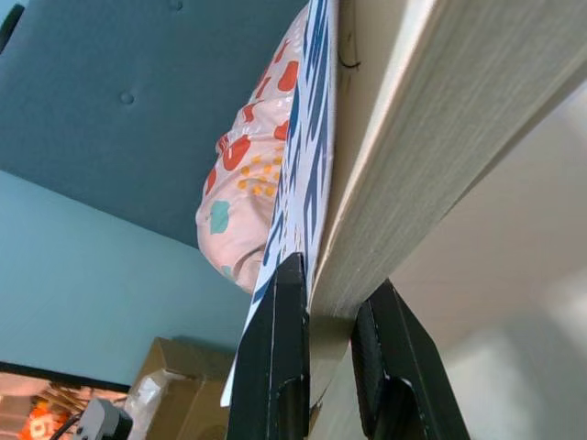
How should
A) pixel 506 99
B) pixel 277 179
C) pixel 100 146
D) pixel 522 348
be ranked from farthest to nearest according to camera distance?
1. pixel 100 146
2. pixel 277 179
3. pixel 522 348
4. pixel 506 99

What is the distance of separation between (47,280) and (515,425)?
960mm

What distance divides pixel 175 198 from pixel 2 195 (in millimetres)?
372

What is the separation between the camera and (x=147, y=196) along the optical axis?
2.731 feet

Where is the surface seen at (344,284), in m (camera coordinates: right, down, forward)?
(0.010, 0.013, 0.071)

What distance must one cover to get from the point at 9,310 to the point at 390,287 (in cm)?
103.1

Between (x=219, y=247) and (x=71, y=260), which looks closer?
(x=219, y=247)

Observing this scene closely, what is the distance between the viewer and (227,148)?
0.638m

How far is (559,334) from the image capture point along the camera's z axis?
0.675ft

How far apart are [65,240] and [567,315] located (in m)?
0.952

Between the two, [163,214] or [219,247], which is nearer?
[219,247]

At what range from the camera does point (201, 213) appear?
0.646m

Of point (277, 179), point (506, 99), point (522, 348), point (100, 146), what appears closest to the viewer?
point (506, 99)

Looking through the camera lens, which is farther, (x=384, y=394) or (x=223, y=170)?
(x=223, y=170)

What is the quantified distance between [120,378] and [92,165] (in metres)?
0.557

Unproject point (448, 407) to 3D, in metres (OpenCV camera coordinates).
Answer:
(0.027, 0.033, 0.063)

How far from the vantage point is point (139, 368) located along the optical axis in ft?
3.199

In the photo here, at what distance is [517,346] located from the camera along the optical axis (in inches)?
8.66

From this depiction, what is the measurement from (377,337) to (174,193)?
838 millimetres

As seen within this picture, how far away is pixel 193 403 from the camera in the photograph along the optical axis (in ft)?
2.693

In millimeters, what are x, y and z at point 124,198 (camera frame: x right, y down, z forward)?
(-375, -39, 818)

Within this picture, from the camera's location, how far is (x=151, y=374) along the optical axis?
880mm

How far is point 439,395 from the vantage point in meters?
0.065
